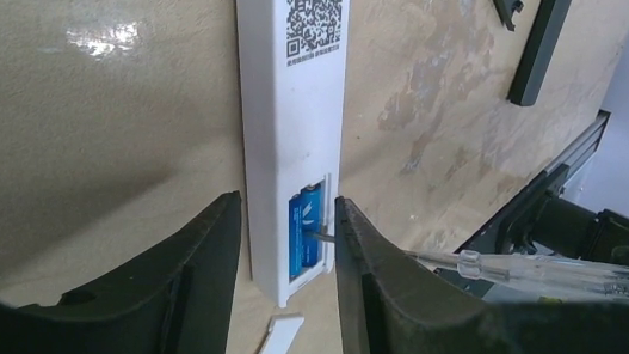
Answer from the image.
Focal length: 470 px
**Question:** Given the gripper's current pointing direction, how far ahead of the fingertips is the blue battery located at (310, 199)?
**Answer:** approximately 2.4 centimetres

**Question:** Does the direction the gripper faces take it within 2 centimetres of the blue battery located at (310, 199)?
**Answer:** no

